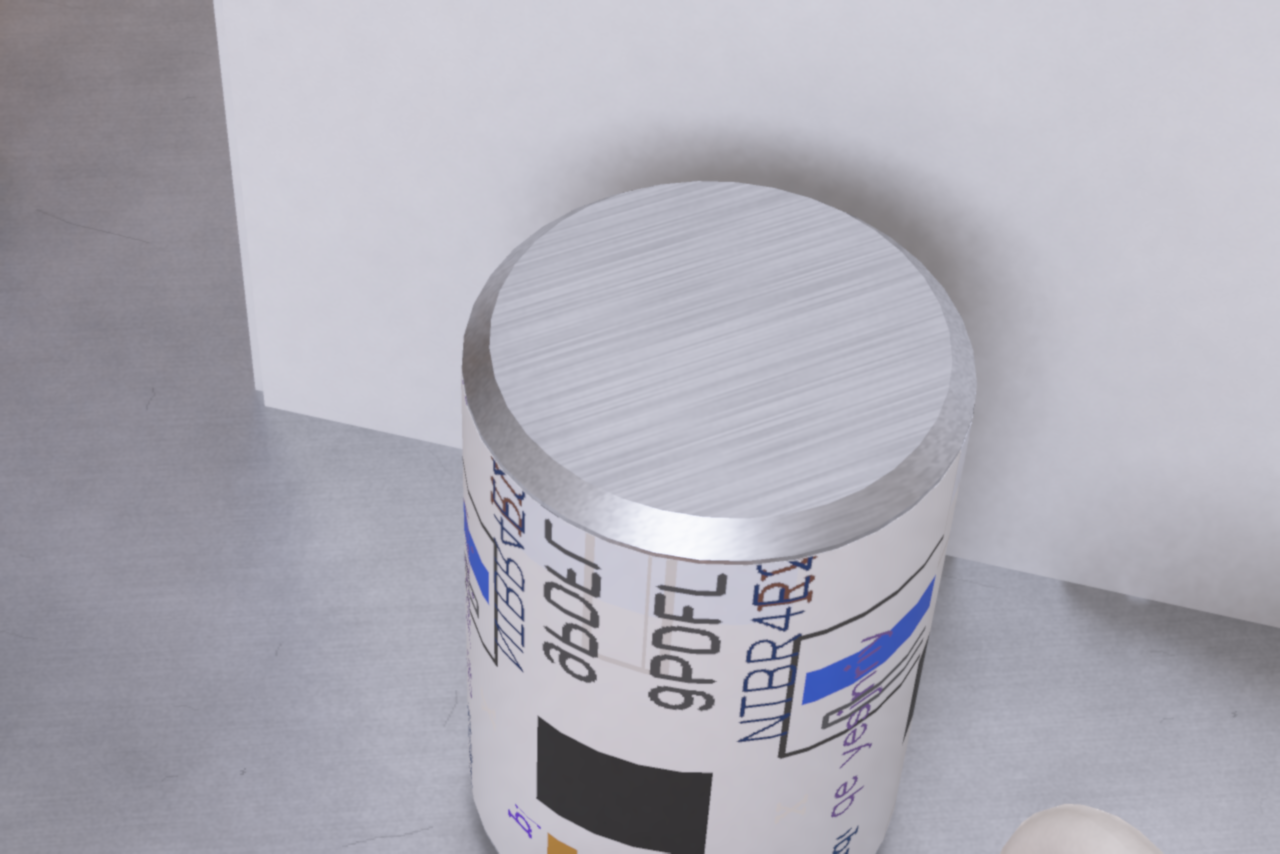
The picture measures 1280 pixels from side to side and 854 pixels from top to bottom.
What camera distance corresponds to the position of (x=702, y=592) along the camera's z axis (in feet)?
1.162

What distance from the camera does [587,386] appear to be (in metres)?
0.364

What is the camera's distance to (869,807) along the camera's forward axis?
16.47 inches

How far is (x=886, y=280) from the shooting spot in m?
0.380

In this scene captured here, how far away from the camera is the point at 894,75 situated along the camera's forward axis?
407mm

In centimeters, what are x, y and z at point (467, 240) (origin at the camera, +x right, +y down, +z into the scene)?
(-3.0, -3.3, 45.8)

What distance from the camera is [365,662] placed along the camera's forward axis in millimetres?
466

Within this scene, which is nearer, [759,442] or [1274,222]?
[759,442]

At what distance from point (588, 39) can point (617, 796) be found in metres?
0.120

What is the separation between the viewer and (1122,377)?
0.442 metres

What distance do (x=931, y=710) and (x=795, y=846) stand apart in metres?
0.064

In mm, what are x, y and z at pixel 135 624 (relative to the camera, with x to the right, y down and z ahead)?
(-91, 36, 470)

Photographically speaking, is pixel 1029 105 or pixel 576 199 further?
pixel 576 199

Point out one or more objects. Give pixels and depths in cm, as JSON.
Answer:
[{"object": "can", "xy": [704, 523], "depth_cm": 34.9}]

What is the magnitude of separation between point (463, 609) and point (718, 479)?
0.432 ft

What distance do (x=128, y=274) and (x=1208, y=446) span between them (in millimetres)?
220

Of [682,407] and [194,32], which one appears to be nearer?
[682,407]

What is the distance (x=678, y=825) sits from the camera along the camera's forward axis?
1.305 feet
